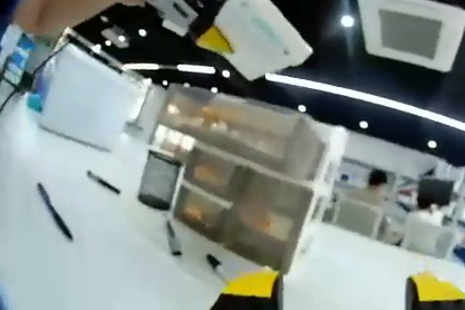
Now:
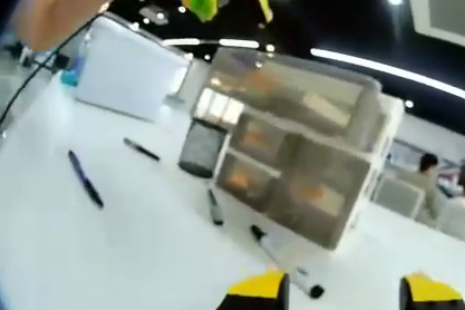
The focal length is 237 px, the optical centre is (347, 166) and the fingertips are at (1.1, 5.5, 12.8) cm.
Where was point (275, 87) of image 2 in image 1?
[222, 123]
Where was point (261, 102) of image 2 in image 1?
[211, 136]
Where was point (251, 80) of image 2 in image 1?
[201, 116]
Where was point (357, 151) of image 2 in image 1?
[300, 180]
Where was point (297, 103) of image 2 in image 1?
[242, 137]
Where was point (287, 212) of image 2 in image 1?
[239, 241]
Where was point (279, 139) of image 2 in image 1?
[229, 172]
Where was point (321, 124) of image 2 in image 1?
[265, 156]
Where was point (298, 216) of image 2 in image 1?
[250, 244]
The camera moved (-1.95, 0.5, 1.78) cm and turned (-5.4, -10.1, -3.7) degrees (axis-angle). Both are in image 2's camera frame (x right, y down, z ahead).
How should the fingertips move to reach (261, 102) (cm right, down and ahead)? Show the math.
Match in image 1: (211, 136)
Lens distortion: too large to triangulate
Depth ≈ 22.5 cm
Right of the camera ≈ -8.8 cm
Down from the camera ≈ -6.6 cm
Offset = (right, down, depth) − fingertips = (-8.8, -6.6, 22.5) − (1.1, 5.5, 12.8) = (-9.9, -12.1, 9.7) cm
Would closing now pinch that exact spot? no
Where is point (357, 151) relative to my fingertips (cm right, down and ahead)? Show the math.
Match in image 1: (300, 180)
Lens distortion: small
Corrected for the turn = (300, 180) rotated by (5.4, 10.1, 3.7) degrees = (342, 156)
Disparity in x = 342 − 357 = -15 px
Pixels from centre = 342 − 347 = -5 px
Depth = (focal length × move right − pixels from centre × move ahead) / disparity = (237 × (-1.95) − (-5) × 1.78) / (-15) = (-462.15 − (-8.9)) / (-15) = -453.25 / (-15) = 30.2 cm
Right of the camera = (x − centre x) × depth / focal length = (357 − 347) × 30.2 / 237 = 1.3 cm
Down from the camera = (y − centre y) × depth / focal length = (151 − 166) × 30.2 / 237 = -1.9 cm
Offset = (right, down, depth) − fingertips = (1.3, -1.9, 30.2) − (1.1, 5.5, 12.8) = (0.2, -7.4, 17.4) cm
Would closing now pinch that exact spot? no
